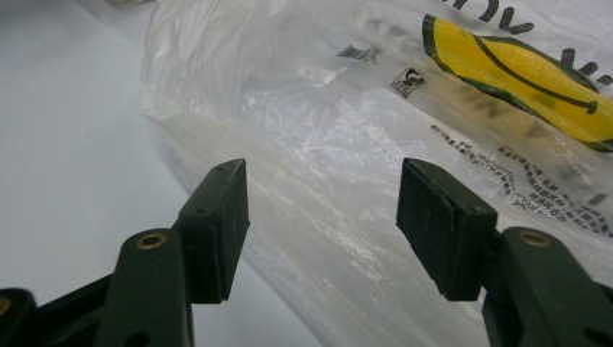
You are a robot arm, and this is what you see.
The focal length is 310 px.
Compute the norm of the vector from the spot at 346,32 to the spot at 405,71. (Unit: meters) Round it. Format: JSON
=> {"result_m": 0.06}
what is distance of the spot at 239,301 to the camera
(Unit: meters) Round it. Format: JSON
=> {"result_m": 0.15}
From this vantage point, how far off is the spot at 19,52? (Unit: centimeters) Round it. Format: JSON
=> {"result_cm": 27}
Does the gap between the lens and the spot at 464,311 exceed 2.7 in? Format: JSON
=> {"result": true}
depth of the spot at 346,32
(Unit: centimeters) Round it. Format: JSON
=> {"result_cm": 22}
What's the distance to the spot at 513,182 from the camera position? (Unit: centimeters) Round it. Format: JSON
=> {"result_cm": 15}
